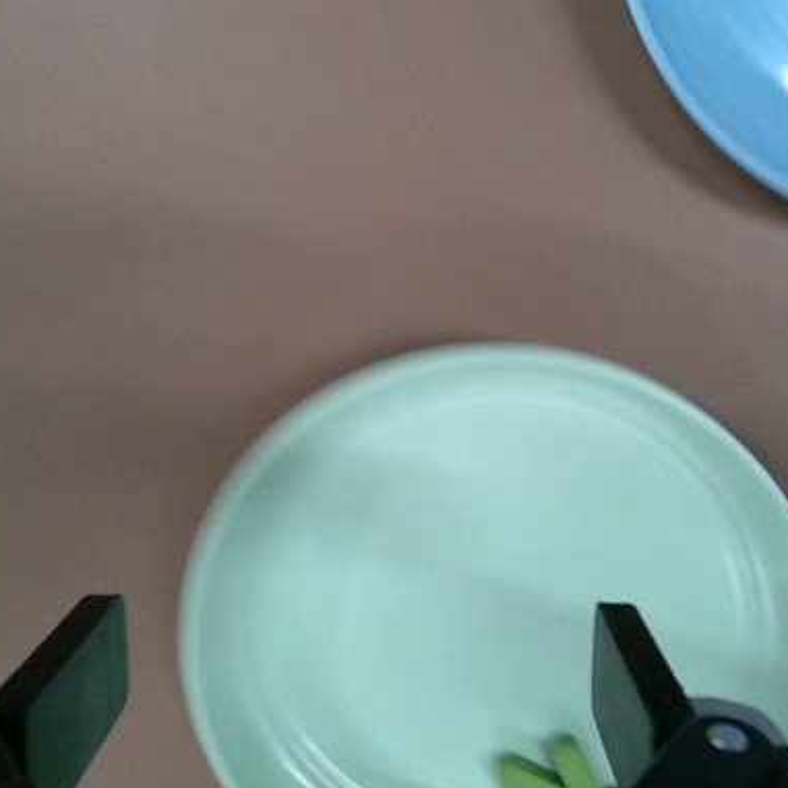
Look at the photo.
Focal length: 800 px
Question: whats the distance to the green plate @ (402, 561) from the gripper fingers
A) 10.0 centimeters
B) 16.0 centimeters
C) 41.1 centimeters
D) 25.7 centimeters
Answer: A)

